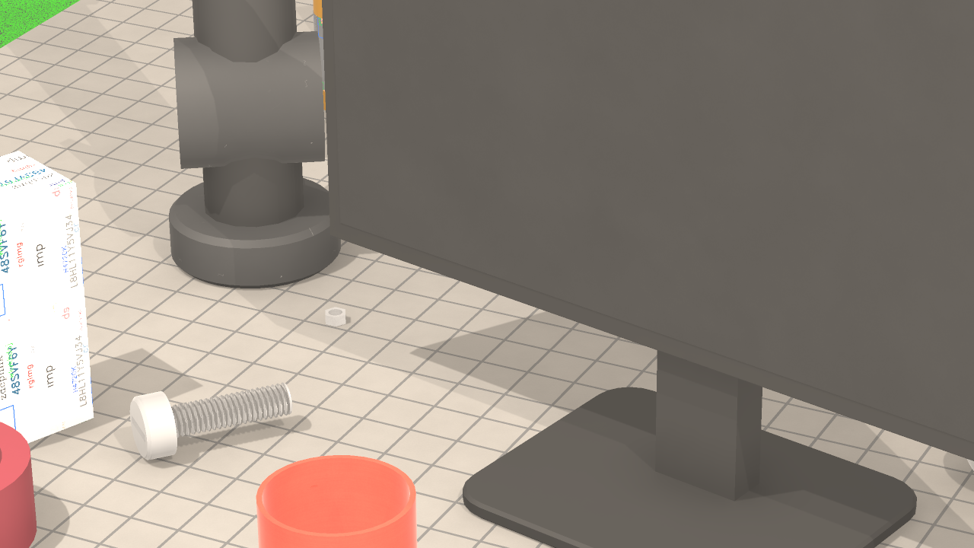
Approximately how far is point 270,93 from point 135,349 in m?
0.184

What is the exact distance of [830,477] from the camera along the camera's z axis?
1782 mm

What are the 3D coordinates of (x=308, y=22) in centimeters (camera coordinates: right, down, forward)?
(-14.0, -19.7, 243.8)

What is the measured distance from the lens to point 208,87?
1.980 metres

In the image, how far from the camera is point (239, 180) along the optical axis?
6.608 ft

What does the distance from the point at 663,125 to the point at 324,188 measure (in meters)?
0.450

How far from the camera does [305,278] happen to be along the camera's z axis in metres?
2.036

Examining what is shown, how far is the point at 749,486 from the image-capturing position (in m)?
1.770

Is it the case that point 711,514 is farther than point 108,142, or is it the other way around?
point 108,142

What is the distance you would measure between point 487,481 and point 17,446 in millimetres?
267

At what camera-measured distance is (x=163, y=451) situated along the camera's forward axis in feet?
5.958

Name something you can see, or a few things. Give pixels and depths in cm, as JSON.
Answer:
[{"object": "bolt", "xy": [200, 415], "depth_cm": 182.8}]

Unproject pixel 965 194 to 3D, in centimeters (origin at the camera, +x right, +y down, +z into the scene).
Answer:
(24.1, -4.0, 157.0)

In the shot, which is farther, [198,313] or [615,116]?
[198,313]

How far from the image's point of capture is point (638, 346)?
194.9 cm

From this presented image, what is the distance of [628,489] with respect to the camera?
5.818 feet

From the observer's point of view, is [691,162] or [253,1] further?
[253,1]

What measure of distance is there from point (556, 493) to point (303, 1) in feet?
2.653
